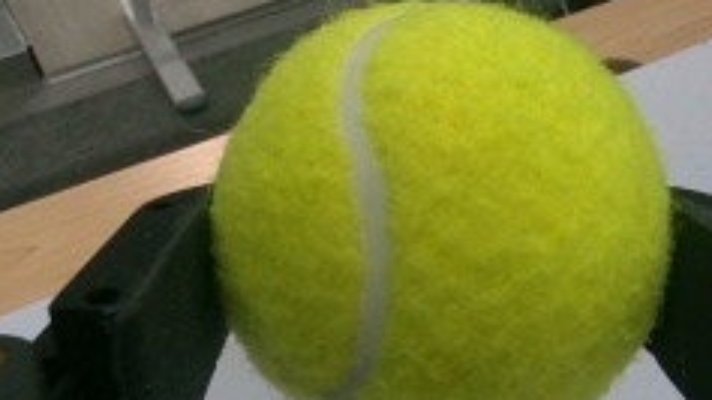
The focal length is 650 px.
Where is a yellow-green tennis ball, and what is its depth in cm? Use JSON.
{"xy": [440, 193], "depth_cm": 8.0}
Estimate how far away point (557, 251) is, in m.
0.082
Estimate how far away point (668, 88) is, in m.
0.430
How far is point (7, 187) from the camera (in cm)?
131.8
